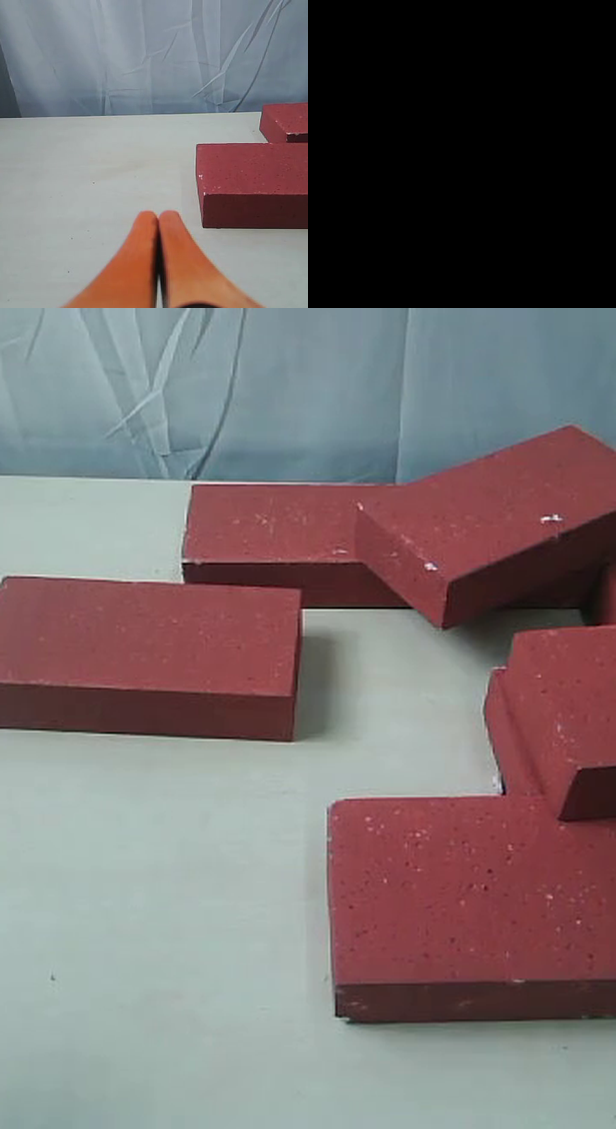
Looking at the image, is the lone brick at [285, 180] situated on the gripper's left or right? Right, that's it.
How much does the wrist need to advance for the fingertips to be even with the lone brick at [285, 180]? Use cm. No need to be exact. The lone brick at [285, 180] is 25 cm ahead.
